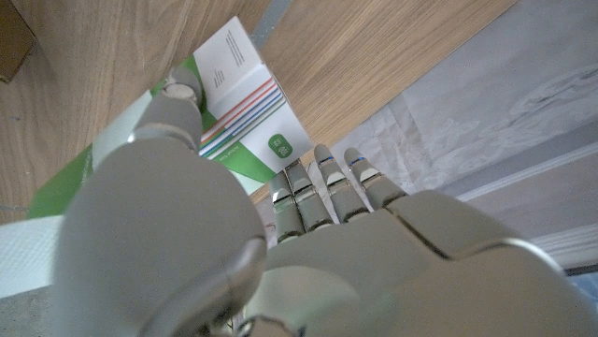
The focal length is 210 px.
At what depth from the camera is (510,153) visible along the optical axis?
0.845ft

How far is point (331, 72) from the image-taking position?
1.055 feet

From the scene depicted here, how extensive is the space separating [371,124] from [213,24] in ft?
1.05

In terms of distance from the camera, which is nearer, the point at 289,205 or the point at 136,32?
the point at 289,205

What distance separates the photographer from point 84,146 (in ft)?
1.09

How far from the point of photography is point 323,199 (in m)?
0.46

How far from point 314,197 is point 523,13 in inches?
16.05

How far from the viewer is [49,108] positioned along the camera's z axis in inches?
10.68

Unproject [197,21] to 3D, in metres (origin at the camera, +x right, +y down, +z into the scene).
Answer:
(-0.108, -0.156, 0.231)

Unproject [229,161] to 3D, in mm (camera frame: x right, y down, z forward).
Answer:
(-40, -7, 128)

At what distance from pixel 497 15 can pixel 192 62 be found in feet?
1.42

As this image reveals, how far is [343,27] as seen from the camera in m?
0.27

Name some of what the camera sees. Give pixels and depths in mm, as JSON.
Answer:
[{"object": "green box", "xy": [234, 112], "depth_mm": 109}]

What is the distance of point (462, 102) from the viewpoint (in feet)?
1.02

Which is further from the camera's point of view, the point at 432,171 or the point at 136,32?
the point at 432,171

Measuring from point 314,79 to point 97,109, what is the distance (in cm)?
31.1

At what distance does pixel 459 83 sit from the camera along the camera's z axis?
0.32 m

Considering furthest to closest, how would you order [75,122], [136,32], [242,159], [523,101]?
[75,122]
[523,101]
[136,32]
[242,159]
